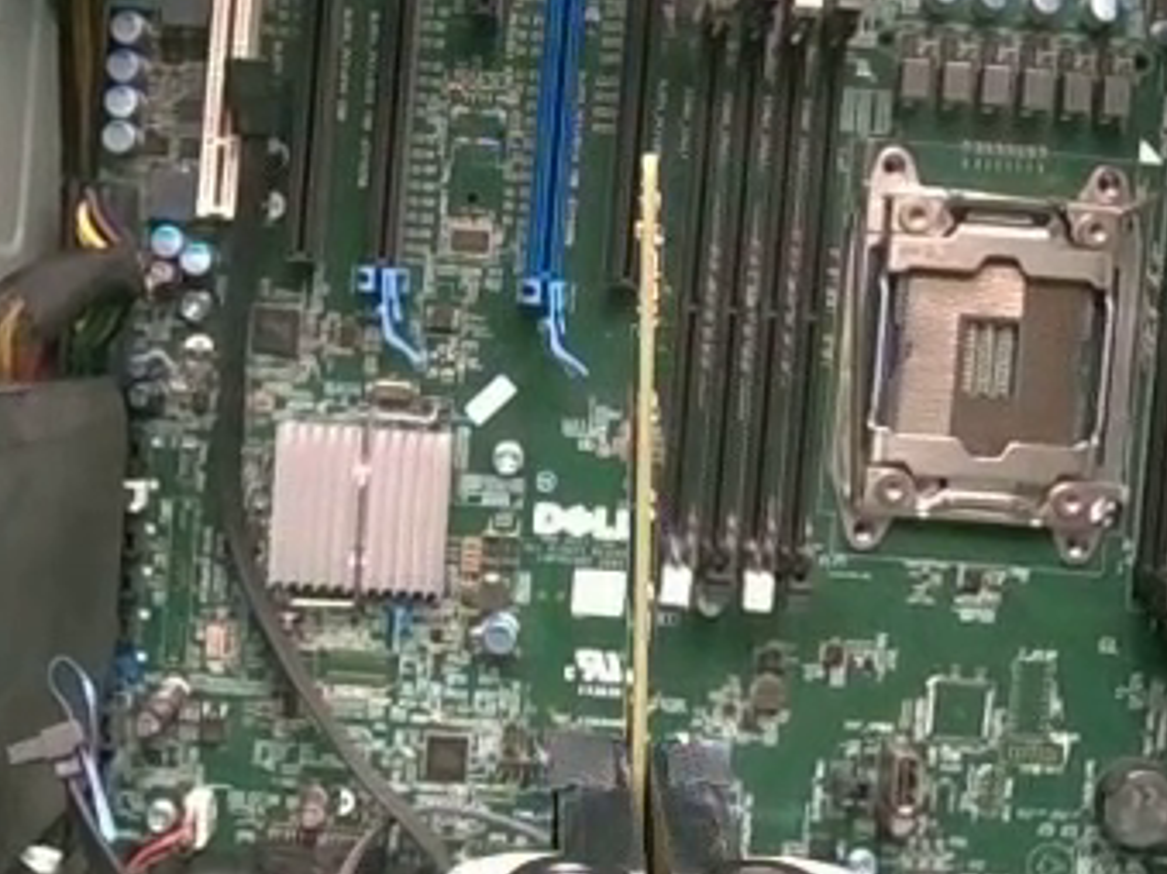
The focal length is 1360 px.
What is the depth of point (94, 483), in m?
0.301
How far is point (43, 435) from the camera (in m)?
0.265
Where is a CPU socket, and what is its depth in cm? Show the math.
Location: (993, 304)
Opposite edges: (978, 520), (1003, 198)
Size in the image = sqrt((1003 - 978)^2 + (520 - 198)^2) = 323 px
True size ≈ 8.2 cm
Distance from the camera = focal length * true size / size in the image = 1360 * 8.2 / 323 = 34.5 cm
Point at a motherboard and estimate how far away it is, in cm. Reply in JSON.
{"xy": [924, 32], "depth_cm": 34.6}
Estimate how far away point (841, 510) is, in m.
0.348
